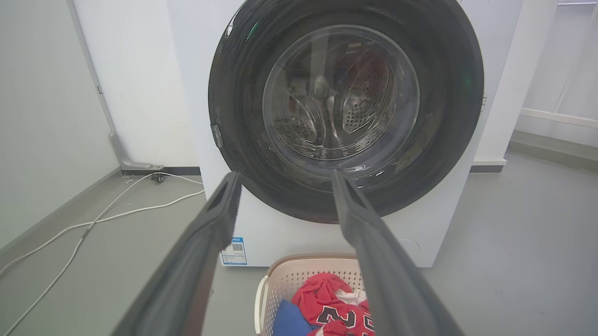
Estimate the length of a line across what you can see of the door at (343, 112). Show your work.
Physical span ≈ 48.6 cm
Opposite edges: (209, 112), (480, 112)
Span in the image = 480 − 209 = 271 px
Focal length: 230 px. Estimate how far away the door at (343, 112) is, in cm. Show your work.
Depth = focal length × physical span / span in the image = 230 × 48.6 / 271 = 41.2 cm
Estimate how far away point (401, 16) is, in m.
0.351
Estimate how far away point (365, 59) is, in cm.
41.8
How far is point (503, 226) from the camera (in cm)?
82.1
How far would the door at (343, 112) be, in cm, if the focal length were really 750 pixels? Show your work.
Depth = focal length × physical span / span in the image = 750 × 48.6 / 271 = 134.5 cm
